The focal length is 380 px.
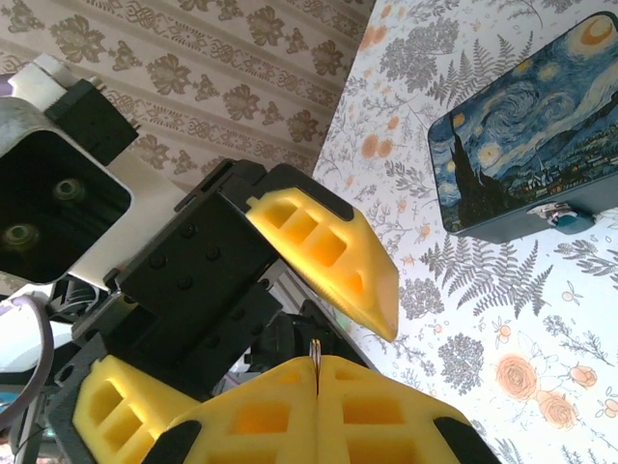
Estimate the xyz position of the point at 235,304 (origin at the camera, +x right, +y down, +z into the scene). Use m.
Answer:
(-0.032, 0.031, 0.160)

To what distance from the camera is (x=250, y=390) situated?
0.243ft

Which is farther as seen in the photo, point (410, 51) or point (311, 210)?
point (410, 51)

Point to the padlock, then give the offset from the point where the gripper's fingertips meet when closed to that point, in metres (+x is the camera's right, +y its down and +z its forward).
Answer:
[563, 217], offset (0.211, -0.047, 0.221)

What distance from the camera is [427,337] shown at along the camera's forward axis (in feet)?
1.470

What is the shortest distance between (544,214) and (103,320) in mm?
326

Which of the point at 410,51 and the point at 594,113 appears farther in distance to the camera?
the point at 410,51

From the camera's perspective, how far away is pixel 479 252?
0.410m

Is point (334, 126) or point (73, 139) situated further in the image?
point (334, 126)

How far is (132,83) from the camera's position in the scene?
0.625 meters

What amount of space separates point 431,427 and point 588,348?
33.3 centimetres

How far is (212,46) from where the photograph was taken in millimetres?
655

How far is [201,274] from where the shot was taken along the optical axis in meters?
0.155

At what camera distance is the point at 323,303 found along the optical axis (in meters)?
0.639

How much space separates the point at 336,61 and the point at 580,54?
54.0 centimetres

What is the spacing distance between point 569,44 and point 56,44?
0.661 meters

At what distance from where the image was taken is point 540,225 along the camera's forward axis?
341mm

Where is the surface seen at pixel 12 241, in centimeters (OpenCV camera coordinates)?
(-8.9, 0.3, 11.1)
